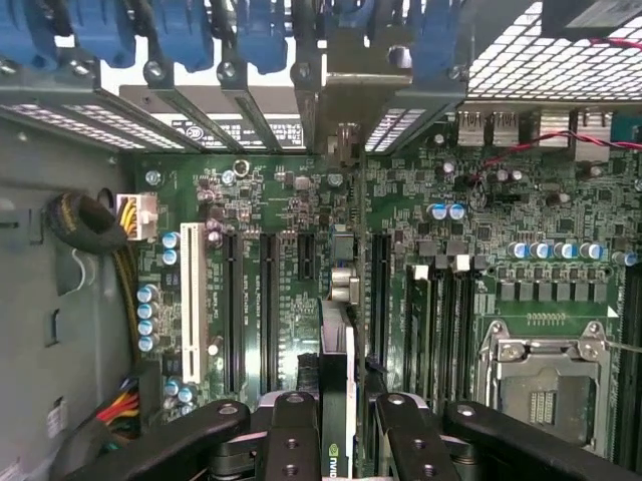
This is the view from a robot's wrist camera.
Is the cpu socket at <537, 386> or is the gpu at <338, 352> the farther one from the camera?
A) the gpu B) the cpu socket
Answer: B) the cpu socket
